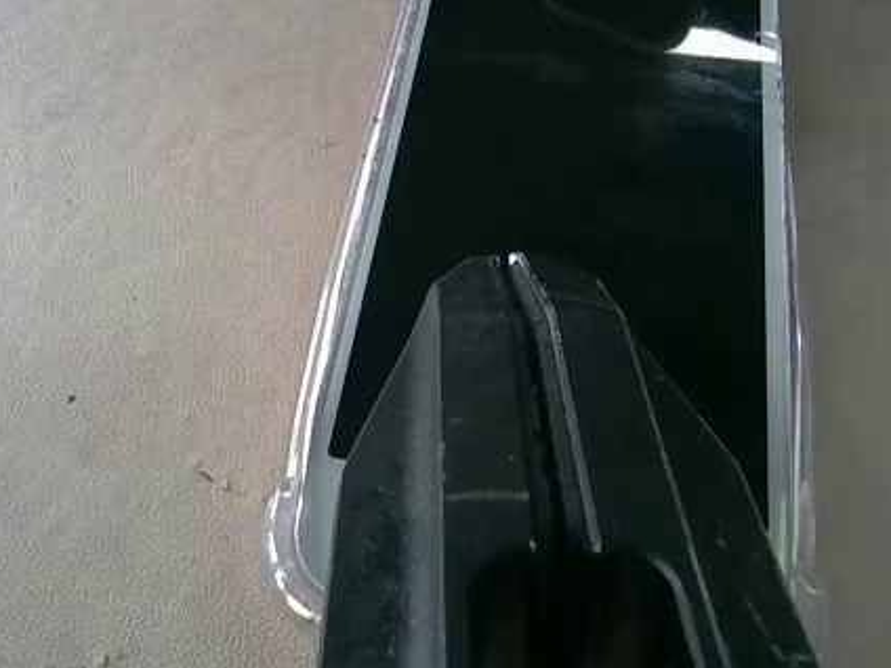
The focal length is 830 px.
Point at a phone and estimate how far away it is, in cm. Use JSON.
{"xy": [581, 106], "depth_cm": 12.6}
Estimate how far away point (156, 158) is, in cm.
12.9
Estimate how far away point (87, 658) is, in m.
0.09
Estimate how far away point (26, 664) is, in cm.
9.2
